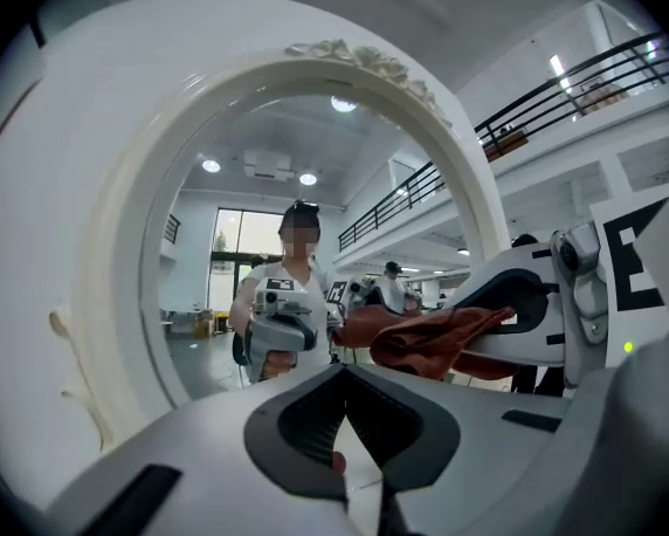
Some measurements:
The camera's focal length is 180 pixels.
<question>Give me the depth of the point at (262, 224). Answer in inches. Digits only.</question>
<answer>249.3</answer>
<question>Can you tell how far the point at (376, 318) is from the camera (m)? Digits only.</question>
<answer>0.201</answer>
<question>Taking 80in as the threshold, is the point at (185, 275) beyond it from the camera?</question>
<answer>yep</answer>
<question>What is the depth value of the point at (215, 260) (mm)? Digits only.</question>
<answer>5618</answer>
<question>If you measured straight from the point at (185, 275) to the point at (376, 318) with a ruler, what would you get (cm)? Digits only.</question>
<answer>673.4</answer>
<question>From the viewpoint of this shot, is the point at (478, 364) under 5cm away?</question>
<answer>nope</answer>
